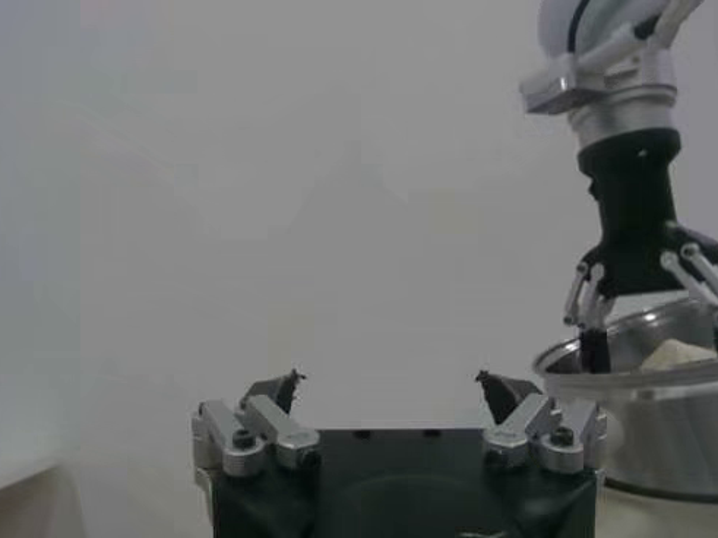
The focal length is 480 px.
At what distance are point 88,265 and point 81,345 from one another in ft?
0.352

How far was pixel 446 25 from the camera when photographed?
23.50 inches

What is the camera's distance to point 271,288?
0.616 meters

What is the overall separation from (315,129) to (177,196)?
0.654 feet

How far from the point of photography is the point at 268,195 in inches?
24.27

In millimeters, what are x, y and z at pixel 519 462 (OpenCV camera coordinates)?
(53, 63, 155)

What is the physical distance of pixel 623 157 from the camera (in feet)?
1.096

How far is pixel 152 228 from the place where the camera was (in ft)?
2.071

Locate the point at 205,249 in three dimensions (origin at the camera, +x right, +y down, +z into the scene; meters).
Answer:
(-0.198, -0.025, 0.624)

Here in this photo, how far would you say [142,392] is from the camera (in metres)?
0.630

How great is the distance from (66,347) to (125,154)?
26.9 cm

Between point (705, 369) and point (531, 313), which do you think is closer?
point (705, 369)

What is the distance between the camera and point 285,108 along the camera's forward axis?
2.017ft

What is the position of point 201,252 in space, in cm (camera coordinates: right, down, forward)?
(-20.4, -2.2, 62.5)

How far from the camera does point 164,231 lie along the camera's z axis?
630 millimetres

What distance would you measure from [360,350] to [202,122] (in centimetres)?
35.8

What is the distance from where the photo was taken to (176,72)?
629 mm

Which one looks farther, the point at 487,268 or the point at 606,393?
the point at 487,268

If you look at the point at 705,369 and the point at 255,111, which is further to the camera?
the point at 255,111

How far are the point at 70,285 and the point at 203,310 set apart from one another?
18.8 cm

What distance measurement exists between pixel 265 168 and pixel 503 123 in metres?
0.303
